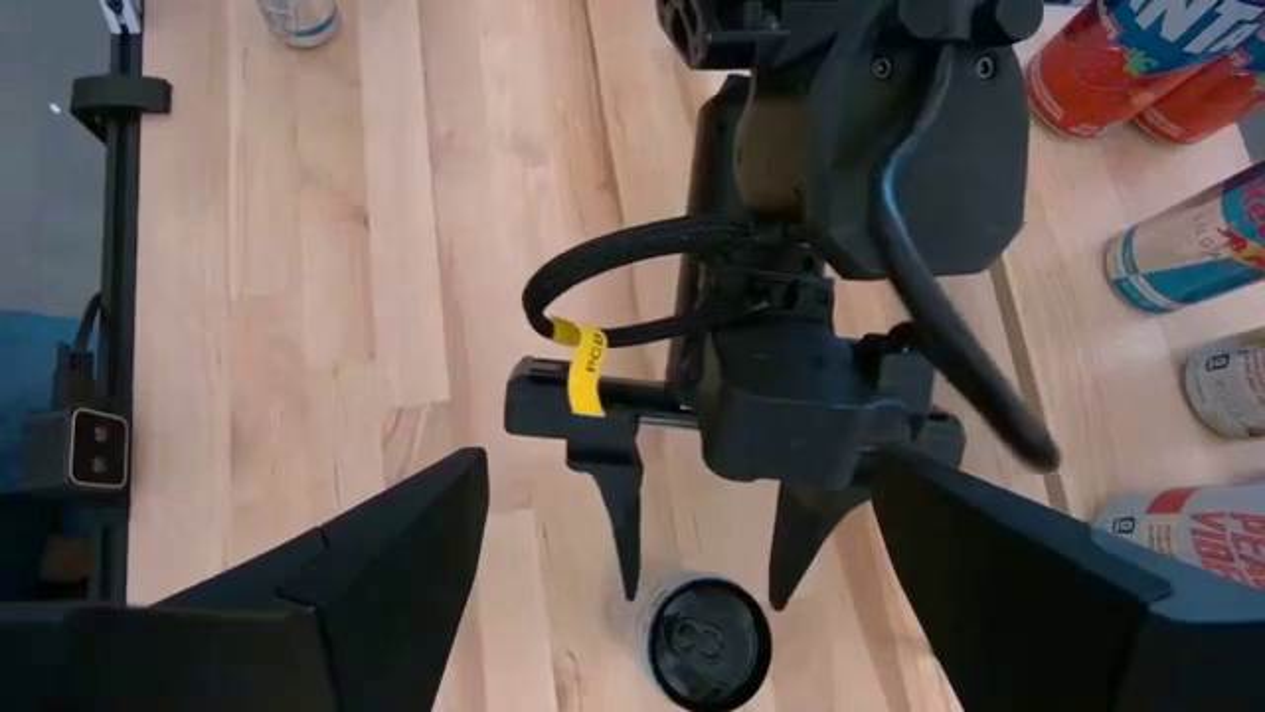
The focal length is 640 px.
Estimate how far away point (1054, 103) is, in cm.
36.7
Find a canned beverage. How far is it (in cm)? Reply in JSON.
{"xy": [1228, 364], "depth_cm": 33.2}
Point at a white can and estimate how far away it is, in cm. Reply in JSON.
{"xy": [1196, 523], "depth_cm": 26.6}
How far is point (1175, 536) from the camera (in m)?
0.273
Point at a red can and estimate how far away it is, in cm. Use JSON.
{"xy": [1218, 95], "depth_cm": 35.5}
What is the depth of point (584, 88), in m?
0.511
